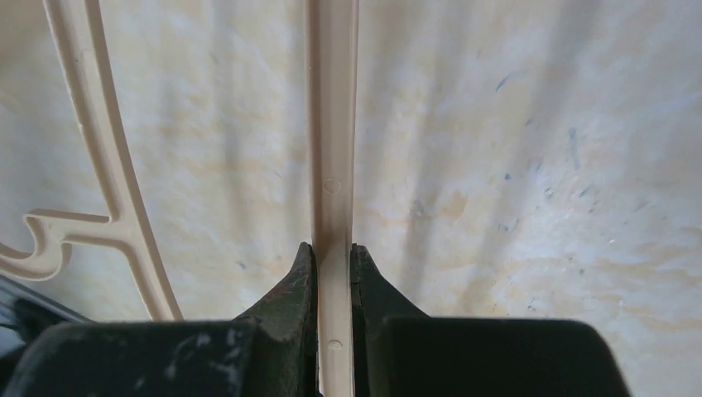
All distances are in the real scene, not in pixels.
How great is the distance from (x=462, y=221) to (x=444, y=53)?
0.108m

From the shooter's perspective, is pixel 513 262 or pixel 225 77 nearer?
pixel 513 262

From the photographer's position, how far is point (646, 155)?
0.195m

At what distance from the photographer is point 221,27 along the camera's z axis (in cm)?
26.1

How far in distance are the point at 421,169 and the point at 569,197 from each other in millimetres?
91

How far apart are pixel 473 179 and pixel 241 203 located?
18.7 centimetres

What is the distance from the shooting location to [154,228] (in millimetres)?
350

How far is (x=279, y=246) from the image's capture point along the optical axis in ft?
0.995

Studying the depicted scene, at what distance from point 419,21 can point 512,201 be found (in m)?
0.125

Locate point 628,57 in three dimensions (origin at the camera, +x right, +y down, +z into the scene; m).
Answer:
(0.145, -0.075, 0.185)

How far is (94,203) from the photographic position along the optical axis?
1.220ft

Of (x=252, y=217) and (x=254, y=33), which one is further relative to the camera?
(x=252, y=217)

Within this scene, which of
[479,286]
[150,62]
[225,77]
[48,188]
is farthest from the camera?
[48,188]

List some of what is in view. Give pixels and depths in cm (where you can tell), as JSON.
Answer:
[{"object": "marbled table", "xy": [513, 165], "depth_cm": 22.1}, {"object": "beige hanger", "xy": [331, 124]}]

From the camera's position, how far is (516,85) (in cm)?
20.7

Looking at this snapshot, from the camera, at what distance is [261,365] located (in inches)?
1.31

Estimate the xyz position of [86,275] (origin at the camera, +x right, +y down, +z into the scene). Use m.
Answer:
(-0.311, 0.088, 0.416)

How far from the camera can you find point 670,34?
0.177 m
